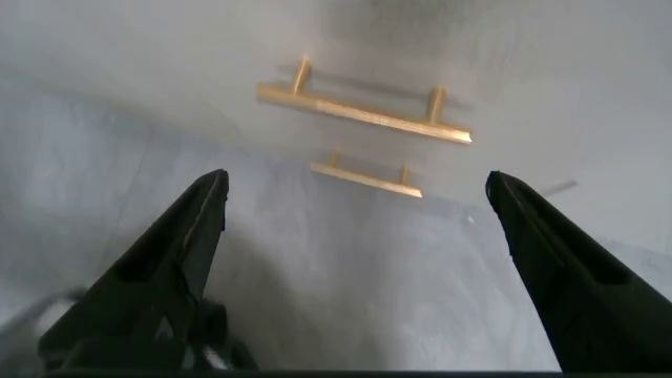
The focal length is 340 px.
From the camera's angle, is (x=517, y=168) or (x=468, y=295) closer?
(x=517, y=168)

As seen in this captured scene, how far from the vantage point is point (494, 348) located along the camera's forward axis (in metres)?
0.59

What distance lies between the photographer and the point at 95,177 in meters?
0.72

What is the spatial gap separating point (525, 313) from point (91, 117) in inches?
37.87

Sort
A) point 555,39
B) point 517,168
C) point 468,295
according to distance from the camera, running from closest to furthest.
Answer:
point 555,39
point 517,168
point 468,295

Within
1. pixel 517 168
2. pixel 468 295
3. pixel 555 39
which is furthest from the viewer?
pixel 468 295

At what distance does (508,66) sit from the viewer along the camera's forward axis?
0.20 m

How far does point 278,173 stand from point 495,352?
0.50m

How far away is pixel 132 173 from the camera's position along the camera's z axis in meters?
0.71

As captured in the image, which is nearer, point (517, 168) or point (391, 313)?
point (517, 168)

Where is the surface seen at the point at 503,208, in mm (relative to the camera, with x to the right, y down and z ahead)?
(61, 8, 123)

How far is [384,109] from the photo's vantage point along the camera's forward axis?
29.1 centimetres

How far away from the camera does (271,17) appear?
0.692ft

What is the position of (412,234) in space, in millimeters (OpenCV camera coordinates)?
(144, 88, 640)

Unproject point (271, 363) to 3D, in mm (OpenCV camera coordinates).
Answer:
(-120, 333, 644)

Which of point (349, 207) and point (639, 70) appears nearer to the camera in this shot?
point (639, 70)

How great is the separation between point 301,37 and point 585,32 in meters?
0.16

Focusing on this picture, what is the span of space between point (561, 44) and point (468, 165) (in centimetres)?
20.8

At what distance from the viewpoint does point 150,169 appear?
703mm

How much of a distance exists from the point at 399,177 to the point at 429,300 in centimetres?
26.4

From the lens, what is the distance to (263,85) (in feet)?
1.00

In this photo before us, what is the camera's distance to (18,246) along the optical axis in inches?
27.99

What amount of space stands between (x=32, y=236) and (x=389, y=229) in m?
0.74
